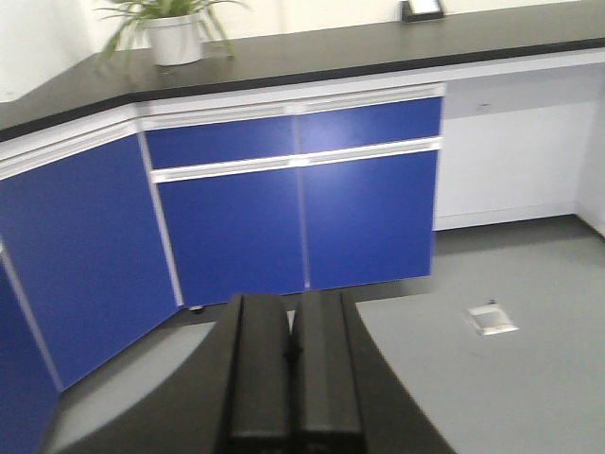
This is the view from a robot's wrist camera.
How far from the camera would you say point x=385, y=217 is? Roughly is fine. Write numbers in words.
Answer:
four feet
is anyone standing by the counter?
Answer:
no, there's nobody in view.
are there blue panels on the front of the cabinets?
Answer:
yes, there are
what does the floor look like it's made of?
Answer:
it looks like smooth grey concrete or vinyl.
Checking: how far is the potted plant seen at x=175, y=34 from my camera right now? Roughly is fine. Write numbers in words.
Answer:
four feet
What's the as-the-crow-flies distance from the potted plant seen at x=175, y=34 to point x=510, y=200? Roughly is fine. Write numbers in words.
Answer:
four feet
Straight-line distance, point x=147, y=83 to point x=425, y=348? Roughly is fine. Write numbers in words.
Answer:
three feet
